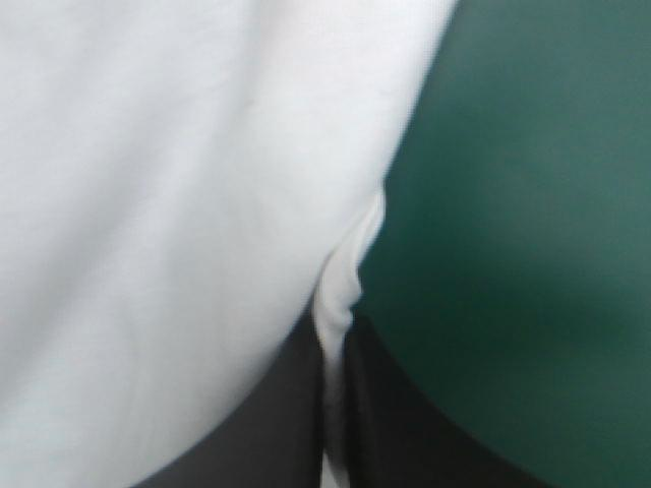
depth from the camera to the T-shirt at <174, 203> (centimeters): 13
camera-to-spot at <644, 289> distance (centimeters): 11
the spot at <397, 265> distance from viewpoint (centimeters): 12
